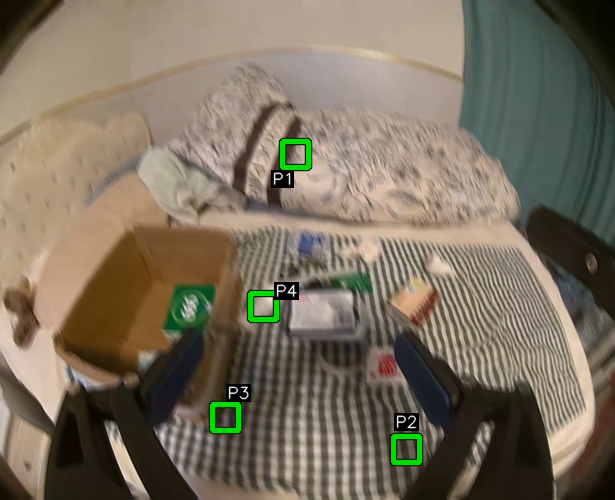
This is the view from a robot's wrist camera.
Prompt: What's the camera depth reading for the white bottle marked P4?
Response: 40.3 cm

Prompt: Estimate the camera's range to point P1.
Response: 55.8 cm

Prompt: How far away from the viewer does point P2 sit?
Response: 22.5 cm

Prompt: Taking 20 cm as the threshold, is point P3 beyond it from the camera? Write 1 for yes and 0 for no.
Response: 1

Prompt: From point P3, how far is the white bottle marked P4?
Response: 19.8 cm

